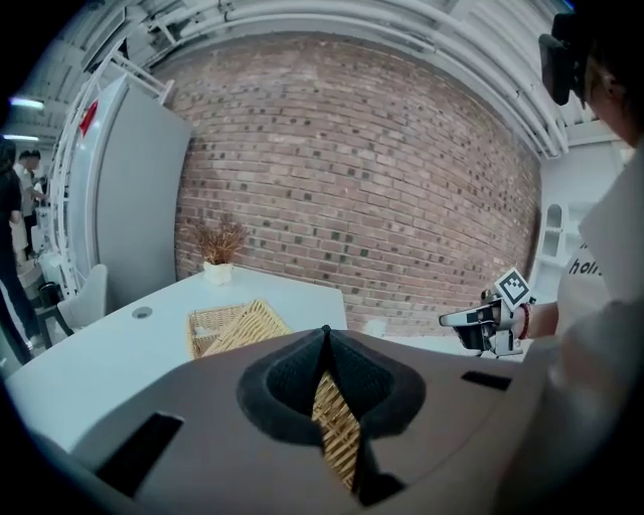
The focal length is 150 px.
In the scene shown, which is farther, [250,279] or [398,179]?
[398,179]

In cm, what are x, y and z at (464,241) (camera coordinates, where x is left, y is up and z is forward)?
(-97.8, 8.8, 83.9)

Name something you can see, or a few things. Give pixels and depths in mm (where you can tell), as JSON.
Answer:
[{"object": "box", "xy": [217, 324], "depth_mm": 230}, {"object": "potted dry plant", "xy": [217, 270], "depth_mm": 465}, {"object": "wicker lid", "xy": [337, 433]}]

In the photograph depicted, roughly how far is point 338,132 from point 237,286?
2.933ft

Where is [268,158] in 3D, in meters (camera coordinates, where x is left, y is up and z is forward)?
(0.301, 0.518, 0.711)

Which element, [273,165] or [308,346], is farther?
[273,165]

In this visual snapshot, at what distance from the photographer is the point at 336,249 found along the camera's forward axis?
82.8 cm

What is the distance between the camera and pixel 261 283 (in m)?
0.591

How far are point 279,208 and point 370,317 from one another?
2.836 ft

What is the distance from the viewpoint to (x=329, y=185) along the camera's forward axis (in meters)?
0.755

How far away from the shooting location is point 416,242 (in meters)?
0.832

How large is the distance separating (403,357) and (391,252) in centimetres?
85.7

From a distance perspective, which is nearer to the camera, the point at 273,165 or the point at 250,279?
the point at 250,279

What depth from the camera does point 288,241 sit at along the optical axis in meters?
0.811

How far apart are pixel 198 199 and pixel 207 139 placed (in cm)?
38.5

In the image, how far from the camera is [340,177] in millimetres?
747

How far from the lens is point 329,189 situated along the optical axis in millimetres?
759

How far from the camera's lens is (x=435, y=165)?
731 mm
